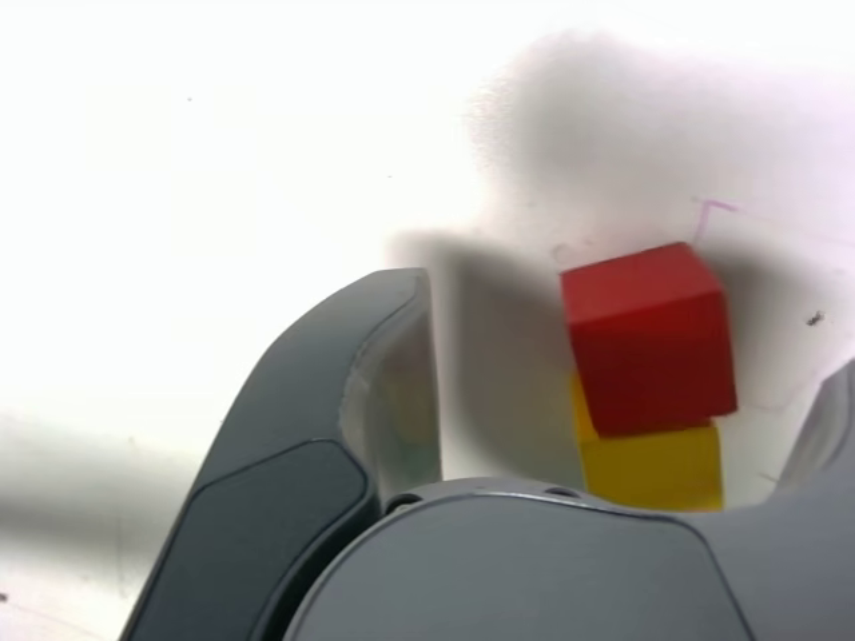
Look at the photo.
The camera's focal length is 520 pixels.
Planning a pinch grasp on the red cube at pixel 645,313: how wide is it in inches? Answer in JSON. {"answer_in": 1.5}
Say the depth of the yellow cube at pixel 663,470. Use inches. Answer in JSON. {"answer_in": 5.9}
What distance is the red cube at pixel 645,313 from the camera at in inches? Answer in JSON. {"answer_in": 5.2}
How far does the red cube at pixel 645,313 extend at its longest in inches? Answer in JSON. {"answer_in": 2.2}
